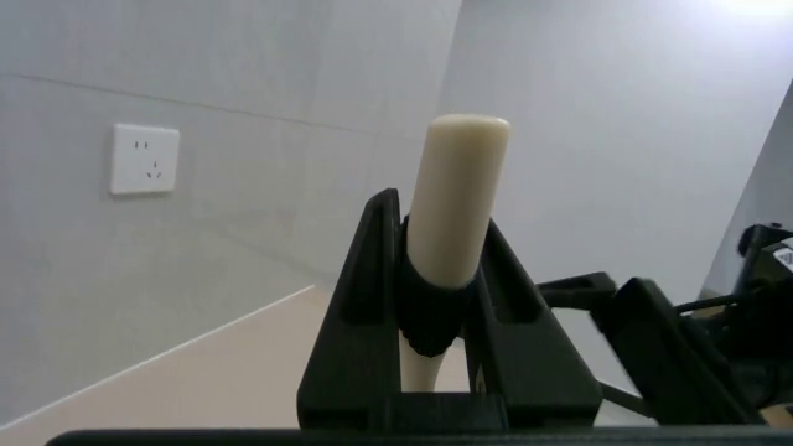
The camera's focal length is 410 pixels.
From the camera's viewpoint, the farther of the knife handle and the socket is the socket.
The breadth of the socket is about 87 millimeters.
